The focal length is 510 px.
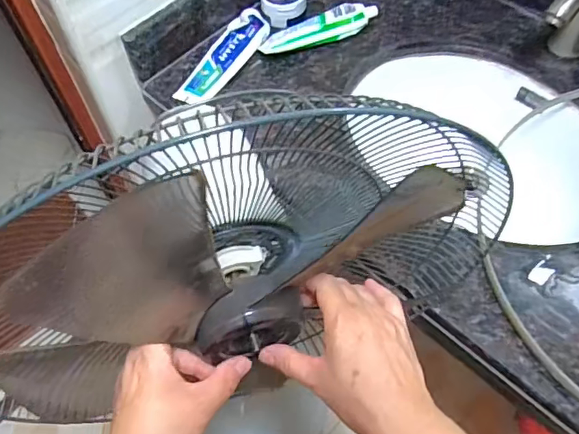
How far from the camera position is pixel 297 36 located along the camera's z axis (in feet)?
2.46

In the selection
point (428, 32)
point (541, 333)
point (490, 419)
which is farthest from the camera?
point (490, 419)

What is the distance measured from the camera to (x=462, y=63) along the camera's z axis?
83.2cm

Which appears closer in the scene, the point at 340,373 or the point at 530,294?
the point at 340,373

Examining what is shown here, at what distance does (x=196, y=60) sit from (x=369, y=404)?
0.59 metres

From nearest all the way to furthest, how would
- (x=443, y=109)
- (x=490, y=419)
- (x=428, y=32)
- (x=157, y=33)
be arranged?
(x=157, y=33) < (x=428, y=32) < (x=443, y=109) < (x=490, y=419)

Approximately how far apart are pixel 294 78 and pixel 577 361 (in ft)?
1.62

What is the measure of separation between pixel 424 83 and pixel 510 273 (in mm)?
417

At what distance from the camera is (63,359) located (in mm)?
372

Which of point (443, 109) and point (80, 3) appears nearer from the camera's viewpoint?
point (80, 3)

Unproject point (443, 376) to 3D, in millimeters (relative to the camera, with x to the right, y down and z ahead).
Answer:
(395, 412, 1332)

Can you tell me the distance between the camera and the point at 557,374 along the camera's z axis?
1.652ft

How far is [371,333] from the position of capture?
14.05 inches

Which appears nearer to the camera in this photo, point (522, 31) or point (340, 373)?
point (340, 373)

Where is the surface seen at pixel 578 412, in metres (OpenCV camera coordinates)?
(0.277, 0.187, 0.500)

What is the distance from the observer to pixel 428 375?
1.34m

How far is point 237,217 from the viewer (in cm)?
40.4

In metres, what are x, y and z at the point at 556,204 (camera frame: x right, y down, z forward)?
(0.376, -0.018, 0.737)

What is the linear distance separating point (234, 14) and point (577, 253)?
1.893 feet

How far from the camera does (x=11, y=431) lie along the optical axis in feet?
3.96

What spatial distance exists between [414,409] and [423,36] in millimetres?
605

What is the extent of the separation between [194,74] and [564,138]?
53.3cm

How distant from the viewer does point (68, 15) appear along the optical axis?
2.000 ft
